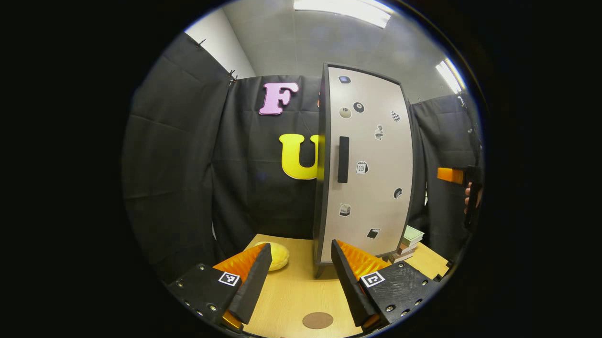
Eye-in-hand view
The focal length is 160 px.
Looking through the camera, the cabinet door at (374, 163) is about 465 mm away.
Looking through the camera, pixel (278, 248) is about 556 mm away.
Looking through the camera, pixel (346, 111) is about 462 mm away.
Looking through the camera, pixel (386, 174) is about 467 mm away.
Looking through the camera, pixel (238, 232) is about 930 mm away.
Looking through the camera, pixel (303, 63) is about 1613 mm away.
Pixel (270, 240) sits 808 mm from the camera.
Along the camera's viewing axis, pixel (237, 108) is 991 mm out.
